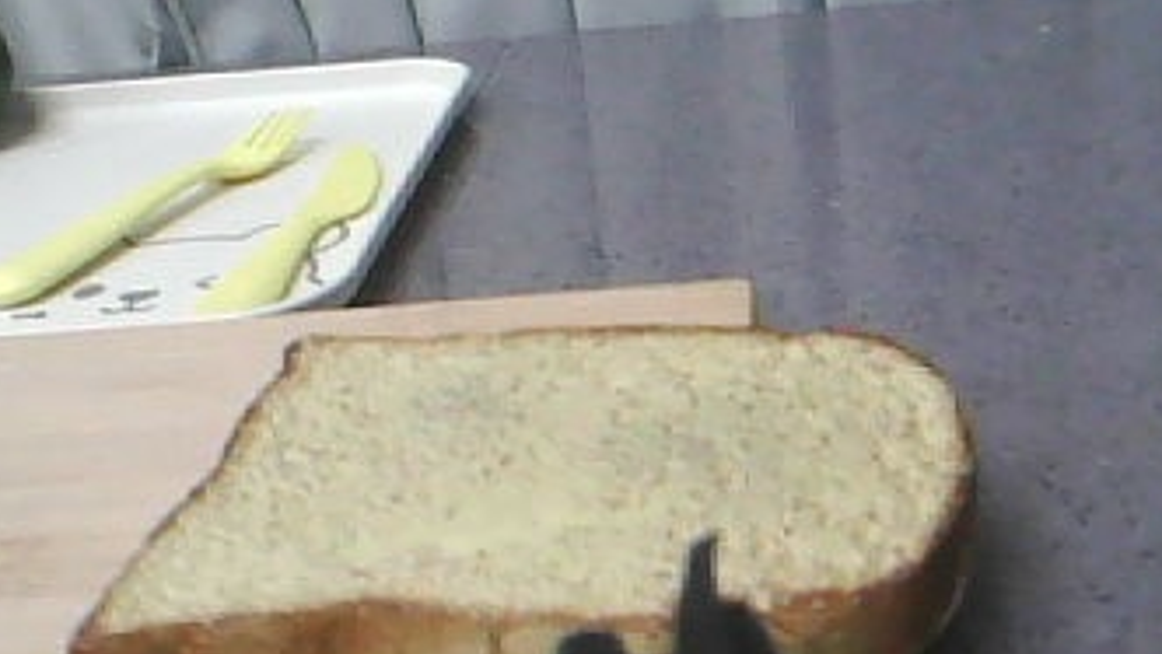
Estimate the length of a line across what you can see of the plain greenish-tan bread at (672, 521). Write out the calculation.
Actual size ≈ 14.1 cm
Edges: (151, 537), (970, 512)
Apparent size = √((970 - 151)² + (537 - 512)²) = 819 px
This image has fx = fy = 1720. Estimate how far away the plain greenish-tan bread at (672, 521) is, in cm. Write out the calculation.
Depth = focal length · actual size / apparent size = 1720 · 14.1 / 819 = 29.6 cm
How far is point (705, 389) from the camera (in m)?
0.331
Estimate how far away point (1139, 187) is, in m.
0.515
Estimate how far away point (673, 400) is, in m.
0.327
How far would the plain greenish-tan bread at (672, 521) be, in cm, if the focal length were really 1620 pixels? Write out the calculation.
Depth = focal length · actual size / apparent size = 1620 · 14.1 / 819 = 27.9 cm
